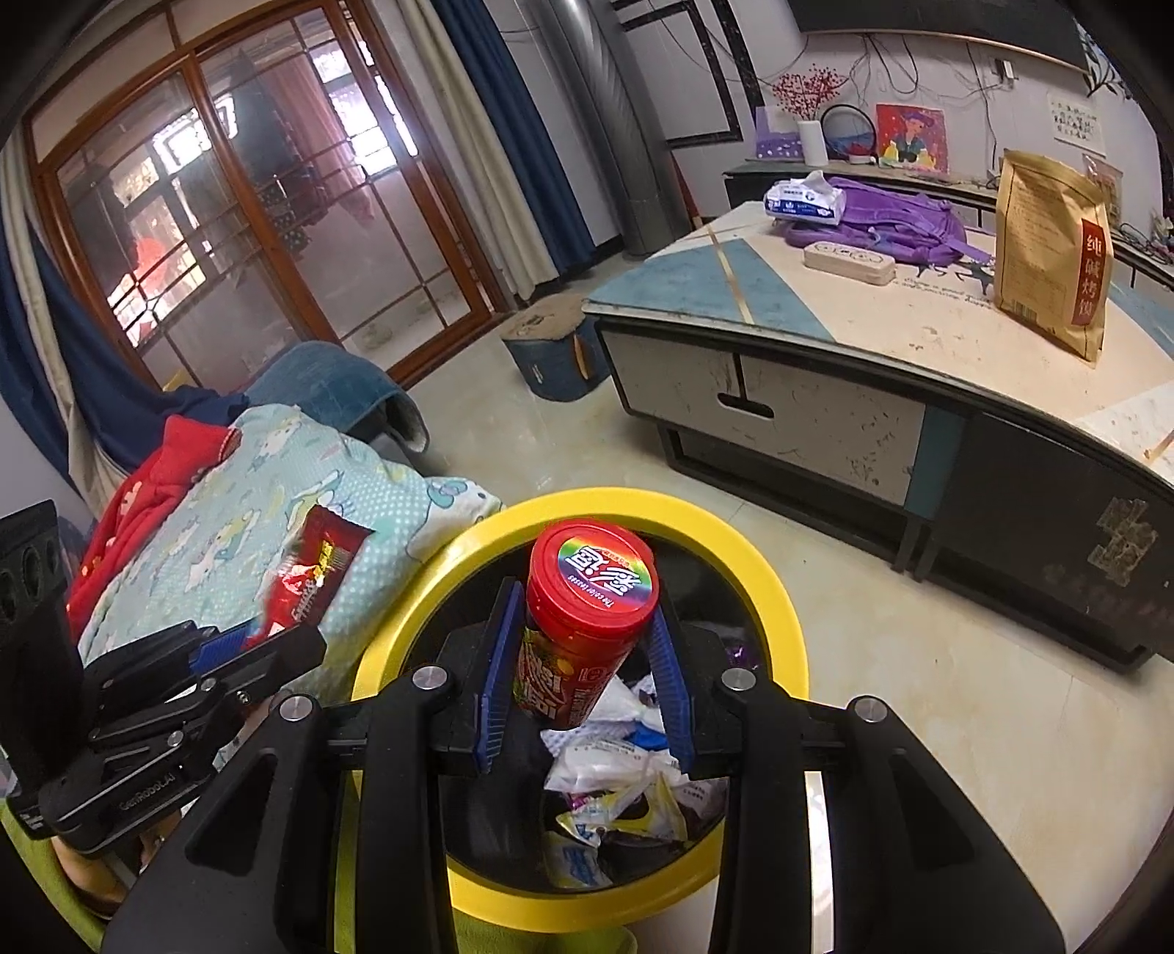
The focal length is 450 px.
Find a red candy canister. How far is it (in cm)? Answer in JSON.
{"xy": [580, 617], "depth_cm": 9.9}
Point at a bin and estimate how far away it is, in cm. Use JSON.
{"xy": [771, 588], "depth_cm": 21.0}
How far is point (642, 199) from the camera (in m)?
1.882
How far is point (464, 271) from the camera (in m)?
2.023
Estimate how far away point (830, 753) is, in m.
0.061
